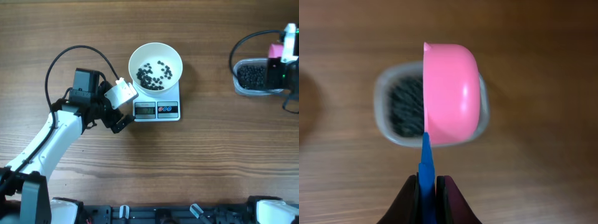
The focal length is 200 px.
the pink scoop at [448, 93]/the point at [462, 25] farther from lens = the point at [462, 25]
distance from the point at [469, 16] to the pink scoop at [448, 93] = 329 mm
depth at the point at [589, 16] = 455 mm
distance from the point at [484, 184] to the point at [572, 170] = 174 mm
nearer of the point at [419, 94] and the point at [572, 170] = the point at [419, 94]
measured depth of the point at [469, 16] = 403 mm
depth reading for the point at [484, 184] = 363 mm
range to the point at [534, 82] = 408 mm
